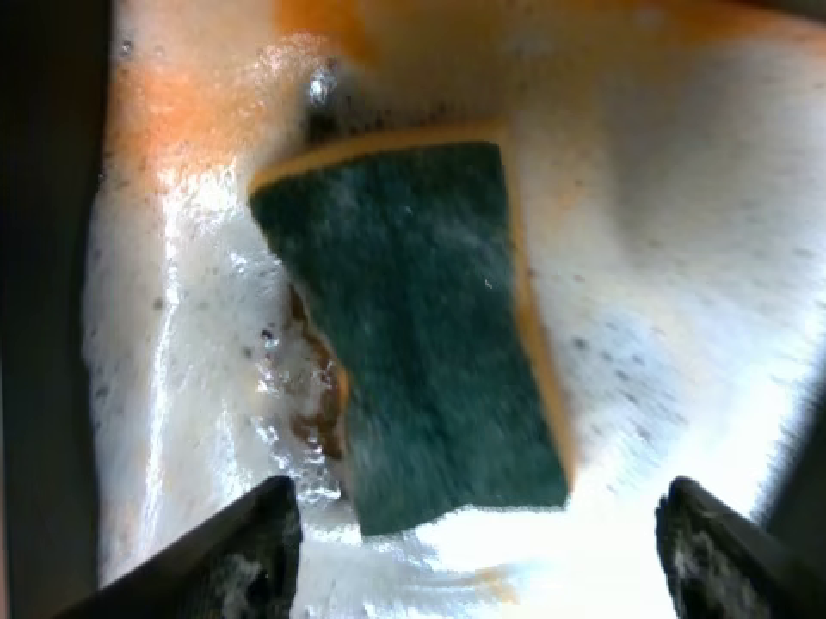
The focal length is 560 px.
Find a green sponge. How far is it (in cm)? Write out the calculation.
Position in the image: (415, 336)
Endpoints: (371, 135), (449, 512)
Size in the image = sqrt((449 - 371)^2 + (512 - 135)^2) = 385 px
Physical size ≈ 8.7 cm
Depth = focal length * physical size / size in the image = 560 * 8.7 / 385 = 12.7 cm
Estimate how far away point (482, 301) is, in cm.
11.5
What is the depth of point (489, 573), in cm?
16.1
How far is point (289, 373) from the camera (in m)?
0.14
